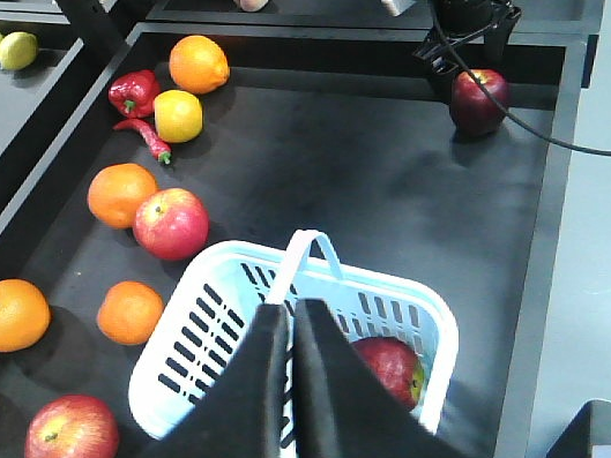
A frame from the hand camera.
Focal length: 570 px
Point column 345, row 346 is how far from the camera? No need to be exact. 97 mm
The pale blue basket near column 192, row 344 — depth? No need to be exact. 589 mm
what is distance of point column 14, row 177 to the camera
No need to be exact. 939 mm
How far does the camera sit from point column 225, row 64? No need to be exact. 938 mm
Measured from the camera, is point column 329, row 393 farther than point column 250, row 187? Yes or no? No
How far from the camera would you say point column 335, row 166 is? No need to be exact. 804 mm
